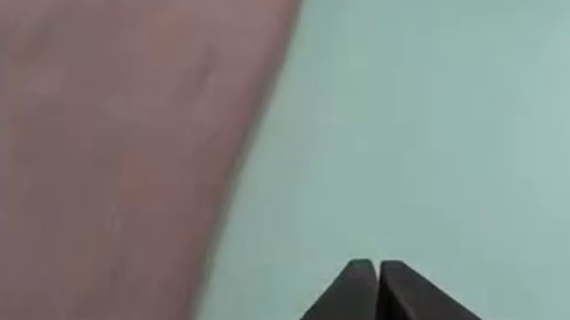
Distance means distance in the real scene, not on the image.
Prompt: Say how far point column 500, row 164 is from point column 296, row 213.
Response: 7.4 cm

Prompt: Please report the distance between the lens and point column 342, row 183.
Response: 16.7 cm

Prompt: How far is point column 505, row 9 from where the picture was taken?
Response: 23.1 cm

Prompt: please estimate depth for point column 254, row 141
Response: 17.0 cm

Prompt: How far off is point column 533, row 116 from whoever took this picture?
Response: 20.0 cm

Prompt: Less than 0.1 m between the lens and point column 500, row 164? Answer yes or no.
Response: No

